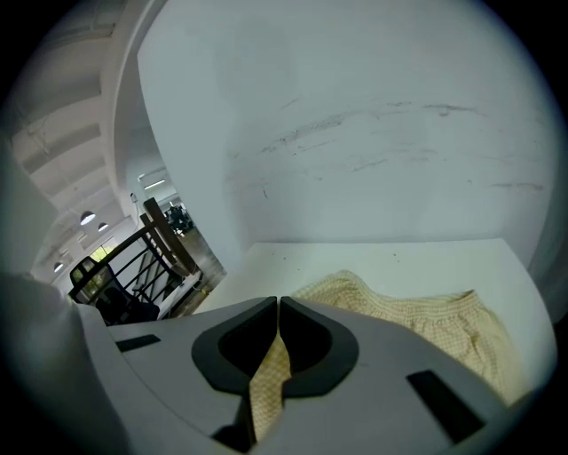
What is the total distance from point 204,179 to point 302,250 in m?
0.438

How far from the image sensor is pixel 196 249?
286.0 centimetres

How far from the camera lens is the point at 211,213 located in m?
0.538

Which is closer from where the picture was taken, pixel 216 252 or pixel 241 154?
pixel 241 154

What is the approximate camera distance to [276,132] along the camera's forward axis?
0.880 ft

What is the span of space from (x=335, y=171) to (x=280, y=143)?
13.8 centimetres

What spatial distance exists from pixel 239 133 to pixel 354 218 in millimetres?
365

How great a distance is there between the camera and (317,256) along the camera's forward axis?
0.331 m

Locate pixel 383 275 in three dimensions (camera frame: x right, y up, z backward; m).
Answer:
(0.198, -0.093, -0.219)

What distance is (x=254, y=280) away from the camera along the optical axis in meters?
0.330

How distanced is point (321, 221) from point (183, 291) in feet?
6.778

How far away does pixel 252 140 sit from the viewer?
0.987 ft

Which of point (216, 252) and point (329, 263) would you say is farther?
point (216, 252)

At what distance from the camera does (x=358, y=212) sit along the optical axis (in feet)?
0.929

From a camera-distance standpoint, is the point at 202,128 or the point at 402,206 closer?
the point at 402,206

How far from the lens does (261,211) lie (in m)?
0.408

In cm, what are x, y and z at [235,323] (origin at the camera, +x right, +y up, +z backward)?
(-2.7, -5.5, -6.5)
